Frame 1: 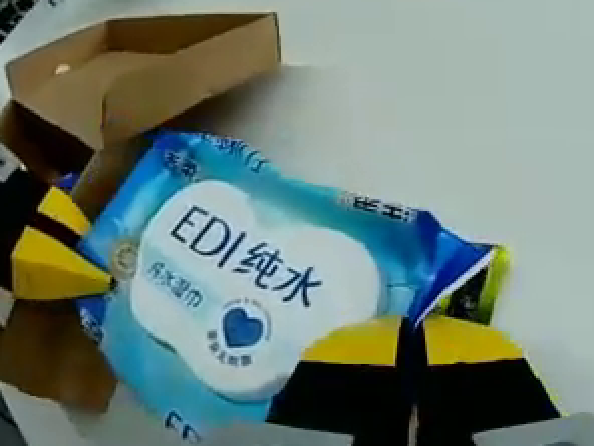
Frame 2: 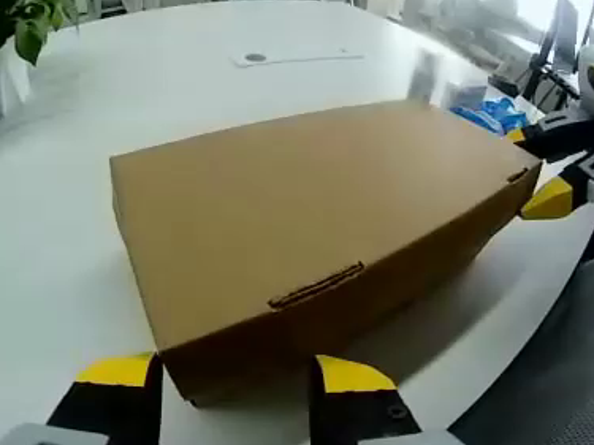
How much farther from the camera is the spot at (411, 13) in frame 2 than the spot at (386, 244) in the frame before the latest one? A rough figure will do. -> 3480 mm
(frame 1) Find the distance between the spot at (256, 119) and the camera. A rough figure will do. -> 307 mm
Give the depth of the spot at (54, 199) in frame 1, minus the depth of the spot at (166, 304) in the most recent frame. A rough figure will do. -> 79 mm
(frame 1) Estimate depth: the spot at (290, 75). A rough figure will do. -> 314 mm
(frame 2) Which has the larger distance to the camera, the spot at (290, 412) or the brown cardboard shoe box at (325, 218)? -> the spot at (290, 412)
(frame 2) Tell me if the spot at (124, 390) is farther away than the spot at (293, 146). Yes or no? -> no
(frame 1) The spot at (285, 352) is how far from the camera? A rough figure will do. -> 135 mm
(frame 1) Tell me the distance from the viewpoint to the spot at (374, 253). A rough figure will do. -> 141 mm
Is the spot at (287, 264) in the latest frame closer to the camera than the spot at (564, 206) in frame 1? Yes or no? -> yes
